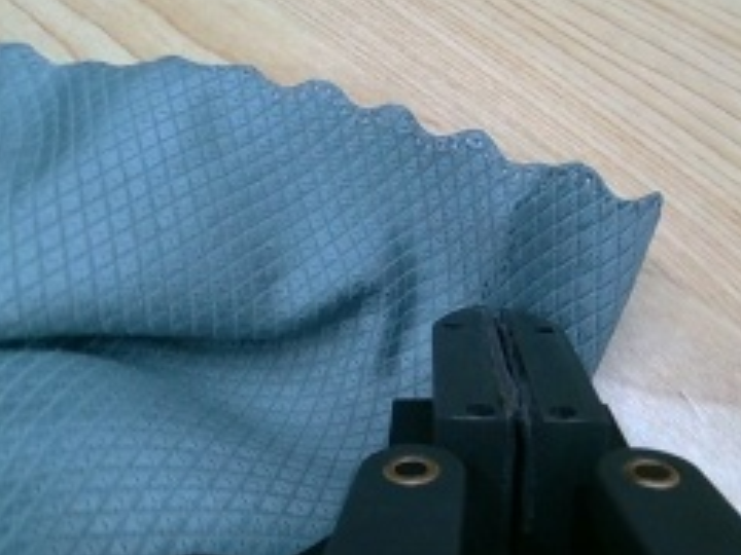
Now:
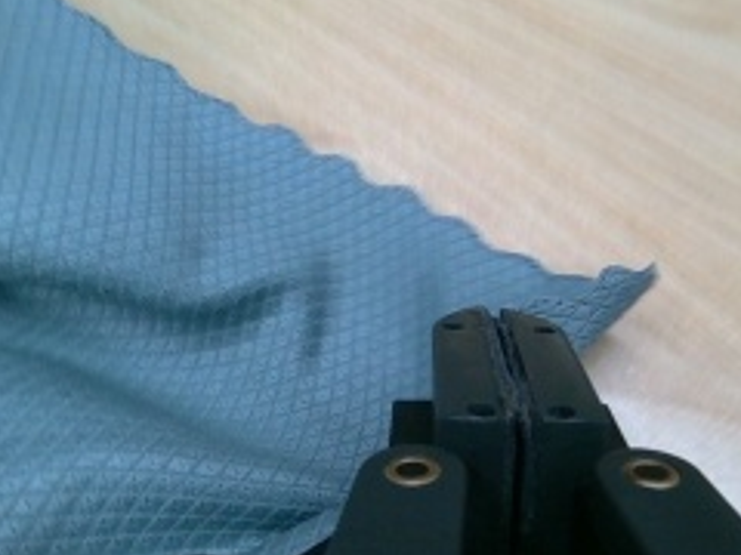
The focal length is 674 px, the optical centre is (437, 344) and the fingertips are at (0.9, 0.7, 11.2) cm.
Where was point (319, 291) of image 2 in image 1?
[400, 285]
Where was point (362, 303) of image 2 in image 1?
[443, 289]
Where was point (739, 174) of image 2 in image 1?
out of view
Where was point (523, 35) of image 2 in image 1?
[616, 12]
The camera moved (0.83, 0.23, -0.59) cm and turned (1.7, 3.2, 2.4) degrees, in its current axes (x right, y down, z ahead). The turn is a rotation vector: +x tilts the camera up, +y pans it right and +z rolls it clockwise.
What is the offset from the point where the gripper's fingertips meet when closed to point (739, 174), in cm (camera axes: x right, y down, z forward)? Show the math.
In image 1: out of view, so can't triangulate
Estimated depth: about 15.3 cm
Right of the camera = (x - centre x) * depth / focal length = (739 - 437) * 15.3 / 674 = 6.9 cm
Down from the camera = (y - centre y) * depth / focal length = (174 - 344) * 15.3 / 674 = -3.9 cm
Offset = (right, down, depth) - fingertips = (6.9, -3.9, 15.3) - (0.9, 0.7, 11.2) = (6.0, -4.6, 4.1) cm
Between the fingers? no
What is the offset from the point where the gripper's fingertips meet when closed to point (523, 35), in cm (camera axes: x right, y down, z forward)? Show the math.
In image 1: (616, 12)
Lens distortion: small
Without the rotation = (616, 12) rotated by (-1.7, -3.2, -2.4) degrees = (561, 34)
Shift in x = 561 - 523 = 38 px
Pixels from centre = 561 - 437 = 124 px
Depth = (focal length * move right - pixels from centre * move ahead) / shift = (674 * 0.83 - 124 * (-0.59)) / 38 = (559.42 - (-73.16)) / 38 = 632.58 / 38 = 16.6 cm
Right of the camera = (x - centre x) * depth / focal length = (523 - 437) * 16.6 / 674 = 2.1 cm
Down from the camera = (y - centre y) * depth / focal length = (35 - 344) * 16.6 / 674 = -7.6 cm
Offset = (right, down, depth) - fingertips = (2.1, -7.6, 16.6) - (0.9, 0.7, 11.2) = (1.2, -8.3, 5.4) cm
Between the fingers? no
